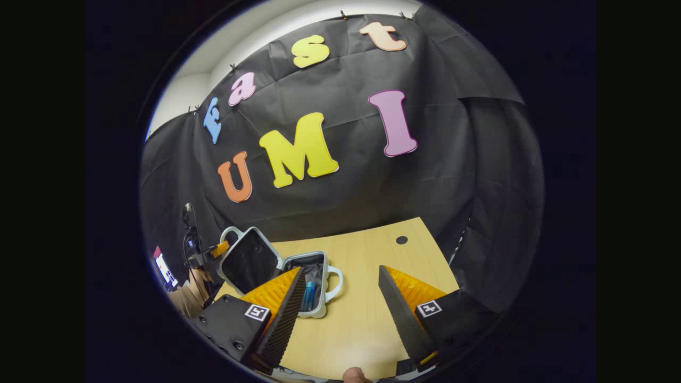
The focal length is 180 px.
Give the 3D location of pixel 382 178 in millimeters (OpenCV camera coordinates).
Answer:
(177, -83, 724)

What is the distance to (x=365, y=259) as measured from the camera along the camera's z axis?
643 millimetres

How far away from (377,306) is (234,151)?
1110mm

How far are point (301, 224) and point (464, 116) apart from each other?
1.084 metres

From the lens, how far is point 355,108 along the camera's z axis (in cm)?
63.6

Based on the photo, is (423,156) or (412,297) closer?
(412,297)

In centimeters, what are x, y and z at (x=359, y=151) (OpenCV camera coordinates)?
(7.3, -20.8, 69.0)

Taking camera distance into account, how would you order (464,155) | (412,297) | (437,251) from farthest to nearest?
(464,155), (437,251), (412,297)

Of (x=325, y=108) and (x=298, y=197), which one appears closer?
(x=325, y=108)

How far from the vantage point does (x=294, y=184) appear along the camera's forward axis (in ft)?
2.646

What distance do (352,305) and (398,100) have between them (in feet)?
2.995

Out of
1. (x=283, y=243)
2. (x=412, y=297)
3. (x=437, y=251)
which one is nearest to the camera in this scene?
(x=412, y=297)

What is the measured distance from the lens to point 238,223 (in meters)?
1.014

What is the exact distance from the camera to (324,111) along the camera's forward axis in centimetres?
65.6

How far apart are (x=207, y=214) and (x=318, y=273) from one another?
111.7 centimetres

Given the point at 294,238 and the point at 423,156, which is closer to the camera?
the point at 423,156

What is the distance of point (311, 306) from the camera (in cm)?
44.0

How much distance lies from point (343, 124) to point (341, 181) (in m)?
0.287

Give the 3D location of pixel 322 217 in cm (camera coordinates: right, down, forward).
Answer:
(-10.4, 13.3, 85.3)

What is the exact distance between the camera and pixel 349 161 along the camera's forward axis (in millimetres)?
711

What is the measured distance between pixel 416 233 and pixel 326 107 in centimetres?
75.7

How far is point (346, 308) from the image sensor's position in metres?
0.434

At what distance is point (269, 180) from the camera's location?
0.837 m
